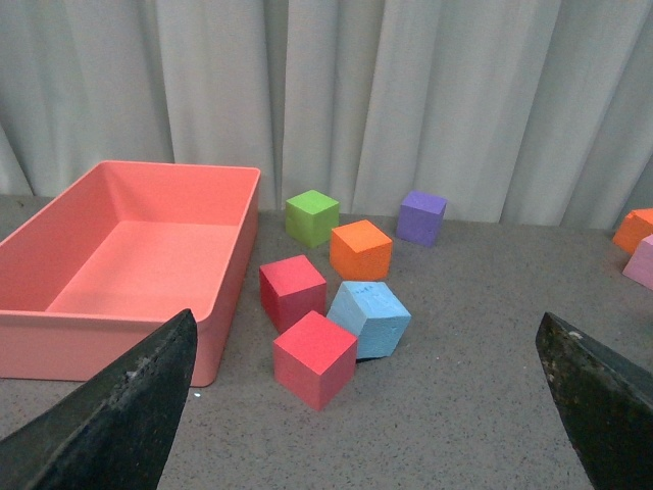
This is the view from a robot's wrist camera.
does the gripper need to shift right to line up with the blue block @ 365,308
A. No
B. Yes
B. Yes
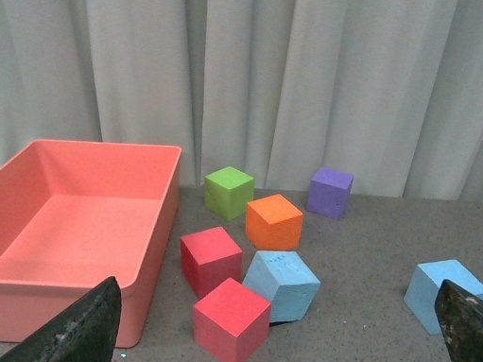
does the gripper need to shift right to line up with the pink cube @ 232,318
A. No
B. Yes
A. No
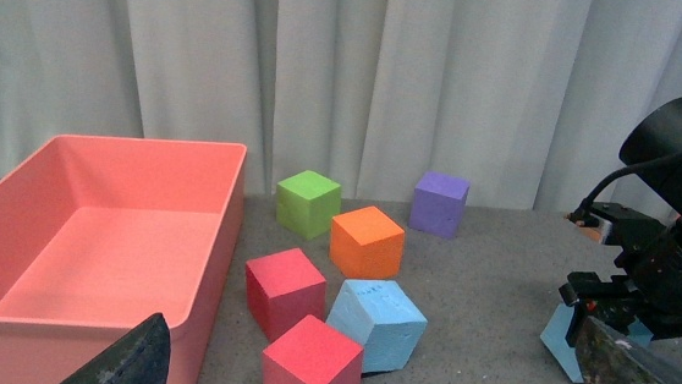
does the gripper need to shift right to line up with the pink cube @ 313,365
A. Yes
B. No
B. No
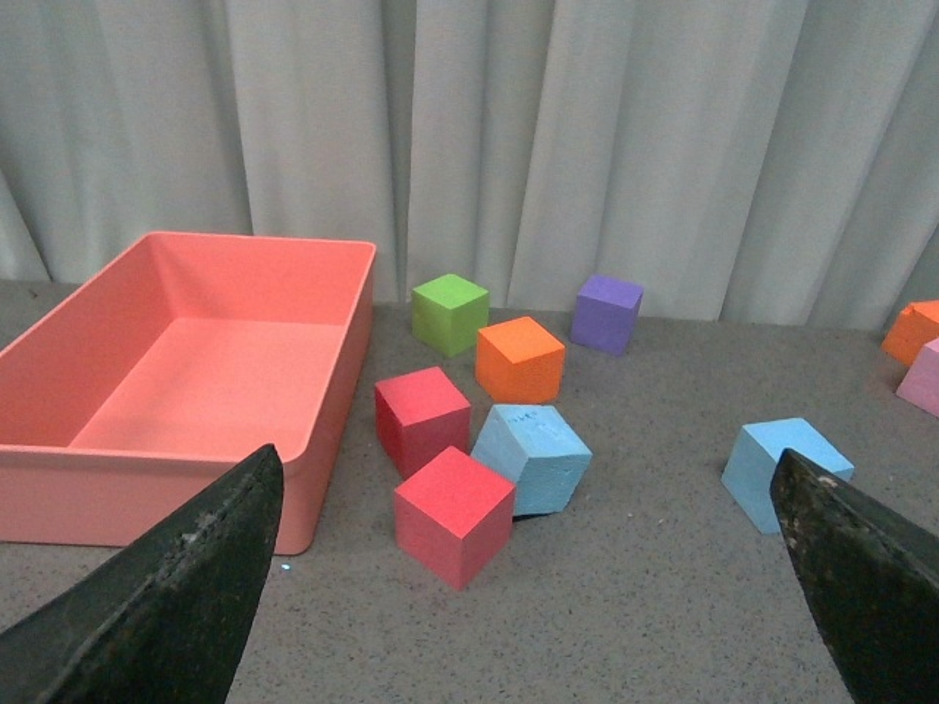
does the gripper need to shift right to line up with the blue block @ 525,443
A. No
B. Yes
B. Yes
